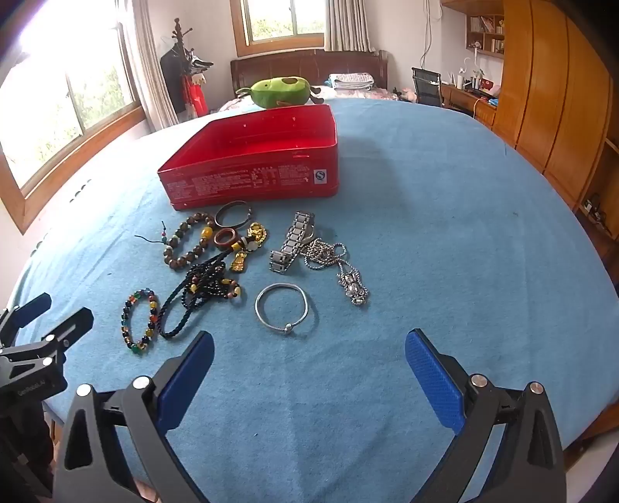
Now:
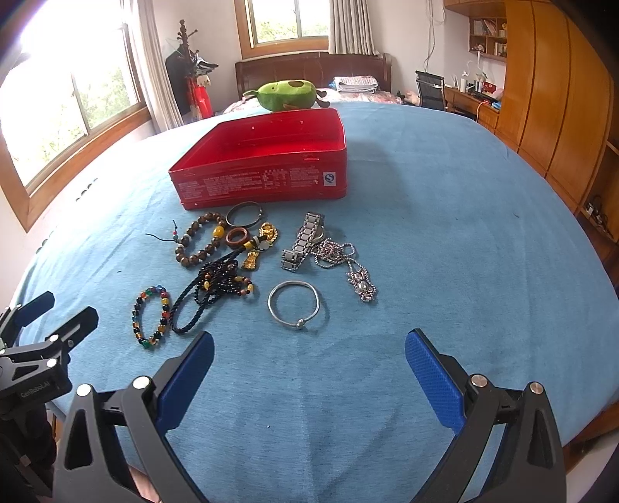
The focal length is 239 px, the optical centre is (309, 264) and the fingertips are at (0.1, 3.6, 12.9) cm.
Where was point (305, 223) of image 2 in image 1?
[295, 223]
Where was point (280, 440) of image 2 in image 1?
[267, 449]
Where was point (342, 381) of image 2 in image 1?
[331, 390]
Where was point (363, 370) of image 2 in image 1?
[353, 379]
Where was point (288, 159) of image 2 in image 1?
[278, 157]
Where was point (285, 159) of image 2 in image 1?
[275, 156]
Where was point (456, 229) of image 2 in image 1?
[453, 229]
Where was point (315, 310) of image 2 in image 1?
[304, 314]
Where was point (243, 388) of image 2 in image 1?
[230, 395]
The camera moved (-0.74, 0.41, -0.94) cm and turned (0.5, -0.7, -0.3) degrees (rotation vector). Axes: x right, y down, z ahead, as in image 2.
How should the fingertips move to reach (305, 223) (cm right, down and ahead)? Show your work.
Match in image 1: (295, 223)
Lens distortion: small
Corrected for the turn = (295, 223) rotated by (-0.5, 0.7, 0.3) degrees = (298, 225)
Disparity in x = 298 − 305 = -7 px, too small to triangulate
Depth by eye ≈ 25.8 cm
Right of the camera = (x − centre x) × depth ÷ focal length = (305 − 309) × 25.8 ÷ 239 = -0.4 cm
Down from the camera = (y − centre y) × depth ÷ focal length = (223 − 264) × 25.8 ÷ 239 = -4.4 cm
From the fingertips = (right, down, depth) − fingertips = (-0.4, -4.4, 25.8) − (0.1, 3.6, 12.9) = (-0.5, -8.0, 12.9) cm
Would closing now pinch that exact spot? no
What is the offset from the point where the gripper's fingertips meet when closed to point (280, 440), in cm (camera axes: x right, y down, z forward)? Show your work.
Match in image 1: (267, 449)
Lens distortion: too large to triangulate
Depth by eye ≈ 13.8 cm
Right of the camera ≈ -2.1 cm
Down from the camera ≈ 12.9 cm
From the fingertips = (right, down, depth) − fingertips = (-2.1, 12.9, 13.8) − (0.1, 3.6, 12.9) = (-2.2, 9.3, 0.9) cm
Would closing now pinch that exact spot? no
